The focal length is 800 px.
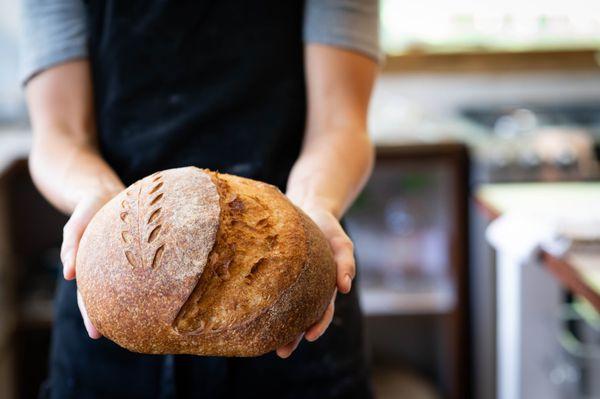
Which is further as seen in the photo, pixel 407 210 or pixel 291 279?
pixel 407 210

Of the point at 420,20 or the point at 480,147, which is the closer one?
the point at 480,147

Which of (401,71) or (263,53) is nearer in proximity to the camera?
(263,53)

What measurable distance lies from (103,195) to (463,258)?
2.05m

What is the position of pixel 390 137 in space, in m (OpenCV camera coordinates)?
(0.33, -0.23, 2.92)

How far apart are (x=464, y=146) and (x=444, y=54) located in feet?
4.04

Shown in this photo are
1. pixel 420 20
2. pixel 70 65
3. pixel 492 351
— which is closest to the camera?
pixel 70 65

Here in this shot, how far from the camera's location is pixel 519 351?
94.3 inches

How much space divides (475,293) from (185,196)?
84.1 inches

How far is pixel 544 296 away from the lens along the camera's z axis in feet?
7.79

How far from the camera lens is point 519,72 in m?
4.02

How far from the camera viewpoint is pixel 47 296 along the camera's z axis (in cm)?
292

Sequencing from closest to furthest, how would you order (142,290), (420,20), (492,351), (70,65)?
(142,290) → (70,65) → (492,351) → (420,20)

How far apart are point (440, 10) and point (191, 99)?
2.82 metres

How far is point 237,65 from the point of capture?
1339 millimetres

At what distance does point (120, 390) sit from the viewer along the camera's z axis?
132 cm

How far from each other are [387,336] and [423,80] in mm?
1389

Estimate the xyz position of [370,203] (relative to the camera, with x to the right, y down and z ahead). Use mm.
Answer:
(271, 15, 3062)

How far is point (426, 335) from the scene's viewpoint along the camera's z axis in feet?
10.8

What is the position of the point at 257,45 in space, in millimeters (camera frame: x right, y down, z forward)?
(-71, -259, 1339)

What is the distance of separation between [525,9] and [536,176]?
1.23 m

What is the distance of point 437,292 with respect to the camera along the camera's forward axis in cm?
302

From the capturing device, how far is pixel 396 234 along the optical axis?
3.08 m
